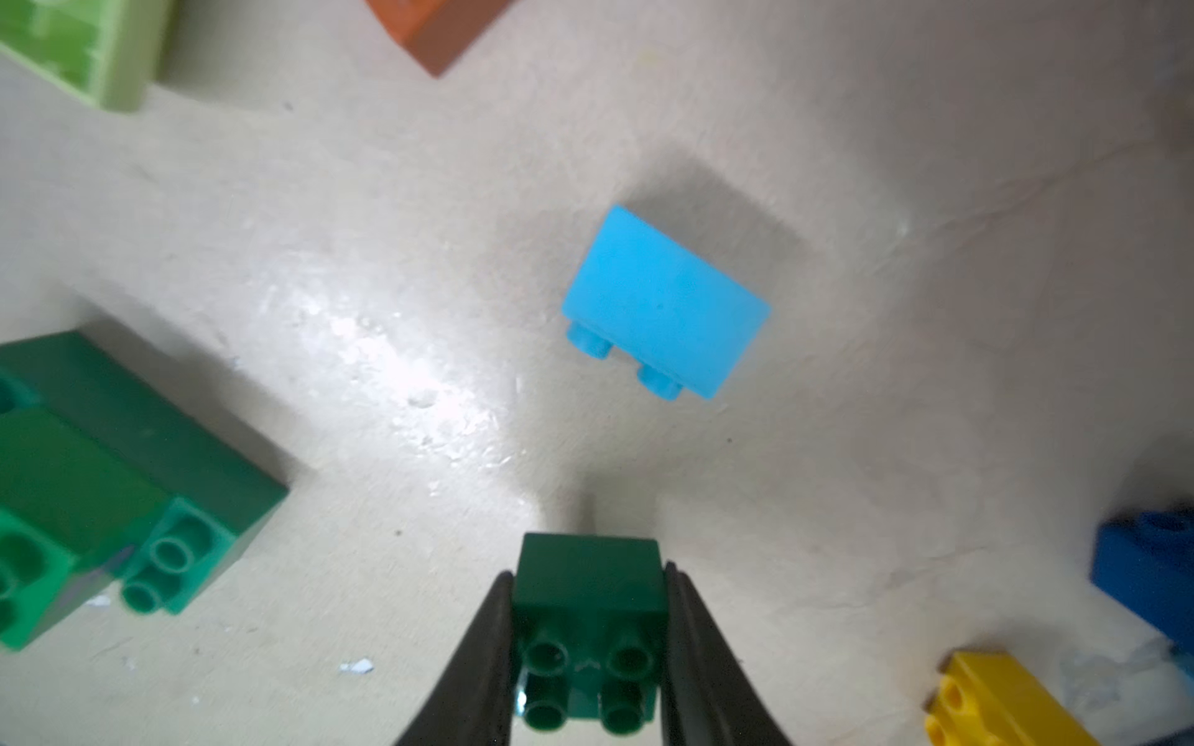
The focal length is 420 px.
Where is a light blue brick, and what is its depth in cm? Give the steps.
Position in the image: (666, 300)
Edges: (581, 266), (735, 364)
Span in the image = √((735 − 581)² + (364 − 266)²) = 183 px
Real span ≈ 3.1 cm
Distance = focal length × real span ÷ span in the image = 420 × 3.1 ÷ 183 = 7.1 cm
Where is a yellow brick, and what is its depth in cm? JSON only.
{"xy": [1008, 700], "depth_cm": 11.9}
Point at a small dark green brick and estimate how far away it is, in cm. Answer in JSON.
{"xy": [589, 620], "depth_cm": 8.4}
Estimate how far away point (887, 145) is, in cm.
9.4
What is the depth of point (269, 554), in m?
0.124
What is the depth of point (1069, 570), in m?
0.126
